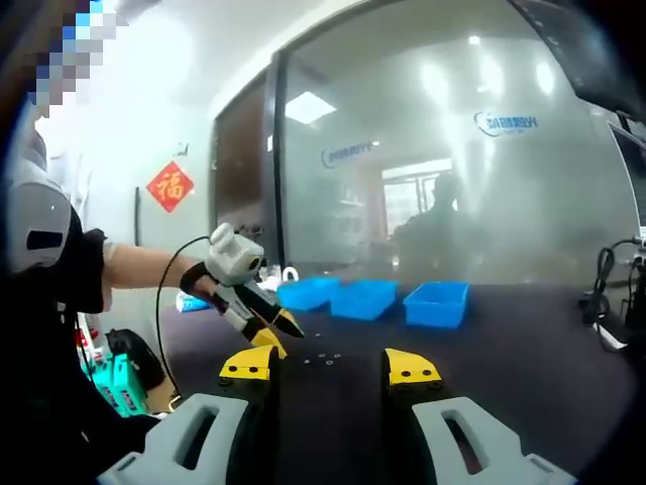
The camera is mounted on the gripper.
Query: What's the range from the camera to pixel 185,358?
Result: The depth is 10.7 inches.
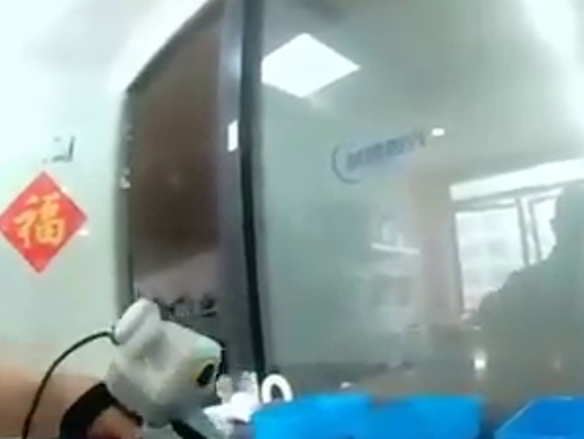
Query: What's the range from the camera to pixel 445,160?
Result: The depth is 29.4 inches.
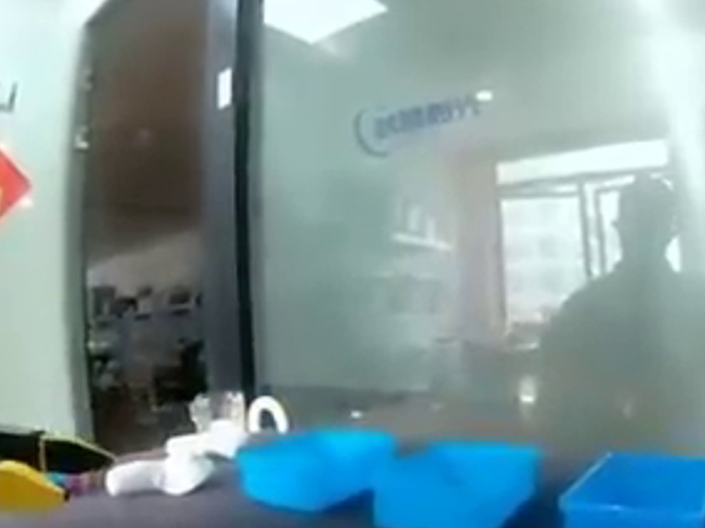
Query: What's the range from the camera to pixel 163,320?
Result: The depth is 56.7 inches.
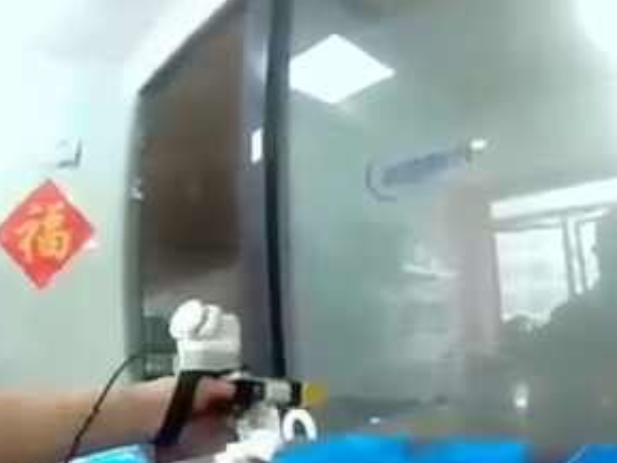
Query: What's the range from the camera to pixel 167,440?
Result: The depth is 15.9 inches.
